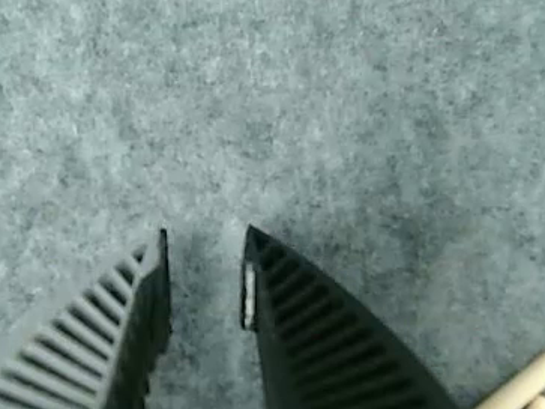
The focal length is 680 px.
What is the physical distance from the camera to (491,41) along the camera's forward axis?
143 mm

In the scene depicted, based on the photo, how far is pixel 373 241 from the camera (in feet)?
0.46

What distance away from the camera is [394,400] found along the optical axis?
8.3 cm

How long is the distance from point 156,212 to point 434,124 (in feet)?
0.19

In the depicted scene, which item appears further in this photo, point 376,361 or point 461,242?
point 461,242

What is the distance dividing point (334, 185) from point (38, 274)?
0.194 ft

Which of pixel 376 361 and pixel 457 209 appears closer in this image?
pixel 376 361

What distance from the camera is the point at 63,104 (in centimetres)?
12.3

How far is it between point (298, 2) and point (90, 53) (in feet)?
0.14

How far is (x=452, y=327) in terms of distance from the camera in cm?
14.5

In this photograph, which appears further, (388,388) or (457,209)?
(457,209)

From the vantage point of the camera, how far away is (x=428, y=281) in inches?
5.63

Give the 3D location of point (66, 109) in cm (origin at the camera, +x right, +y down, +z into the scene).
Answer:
(-3.8, -1.8, 12.3)

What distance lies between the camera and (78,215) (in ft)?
0.41

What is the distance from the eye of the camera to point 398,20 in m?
0.14

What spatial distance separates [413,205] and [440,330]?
0.03 meters

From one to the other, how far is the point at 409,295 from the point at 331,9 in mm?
60

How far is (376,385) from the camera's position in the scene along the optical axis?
0.09 meters

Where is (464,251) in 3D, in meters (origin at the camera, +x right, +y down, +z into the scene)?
(0.039, 0.010, 0.145)

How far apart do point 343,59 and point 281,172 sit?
2.6 cm

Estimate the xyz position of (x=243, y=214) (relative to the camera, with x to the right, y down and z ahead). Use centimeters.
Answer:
(-0.6, 0.2, 13.3)
